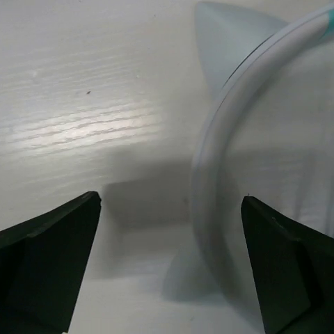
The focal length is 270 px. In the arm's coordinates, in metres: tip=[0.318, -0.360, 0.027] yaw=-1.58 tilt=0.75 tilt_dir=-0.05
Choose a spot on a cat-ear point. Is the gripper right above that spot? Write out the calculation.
Cat-ear point: at (225, 42)
Spot straight below the gripper: (169, 195)
Gap right in the image ≈ 0.030 m
Gap up in the image ≈ 0.085 m
Image right, in the arm's axes = (cos(yaw), sin(yaw)) = (cos(-1.58), sin(-1.58)) = (-0.009, -1.000)
Image up, in the arm's axes = (-sin(yaw), cos(yaw)) = (1.000, -0.009)
Move = gap right · image right + gap up · image up = 0.030 · (-0.009, -1.000) + 0.085 · (1.000, -0.009) = (0.085, -0.031) m
Target = tip + move = (0.318, -0.360) + (0.085, -0.031) = (0.403, -0.391) m
Length of the move = √(0.085² + (-0.031)²) = 0.090 m
Lined up (within 0.02 m)? 0.090 ≥ 0.02, so no
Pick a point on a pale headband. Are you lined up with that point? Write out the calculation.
Pale headband: at (211, 173)
Spot straight below the gripper: (169, 195)
Gap right in the image ≈ 0.024 m
Gap up in the image ≈ 0.013 m
Image right, in the arm's axes = (cos(yaw), sin(yaw)) = (cos(-1.58), sin(-1.58)) = (-0.009, -1.000)
Image up, in the arm's axes = (-sin(yaw), cos(yaw)) = (1.000, -0.009)
Move = gap right · image right + gap up · image up = 0.024 · (-0.009, -1.000) + 0.013 · (1.000, -0.009) = (0.013, -0.024) m
Target = tip + move = (0.318, -0.360) + (0.013, -0.024) = (0.331, -0.384) m
Length of the move = √(0.013² + (-0.024)²) = 0.027 m
Lined up (within 0.02 m)? 0.027 ≥ 0.02, so no
